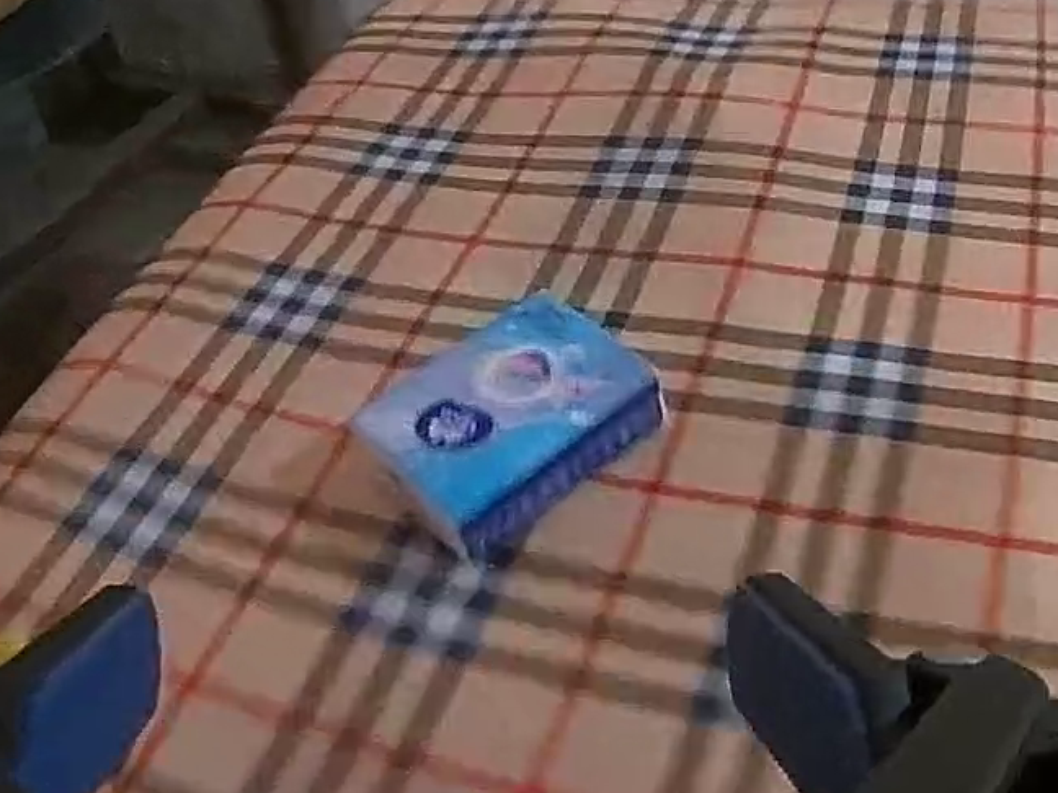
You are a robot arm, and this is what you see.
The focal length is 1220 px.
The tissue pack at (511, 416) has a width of 3 inches.
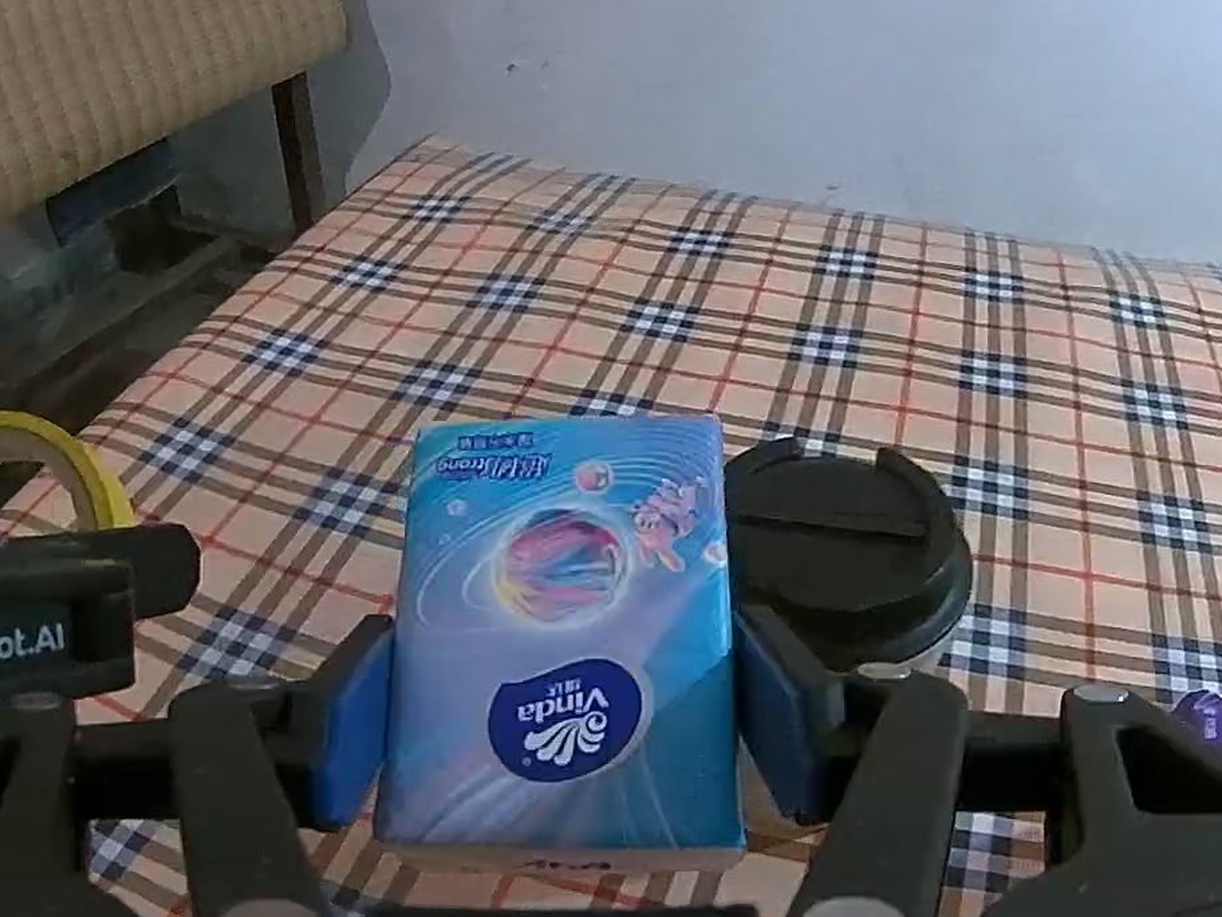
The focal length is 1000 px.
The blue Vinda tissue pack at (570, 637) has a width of 2 inches.
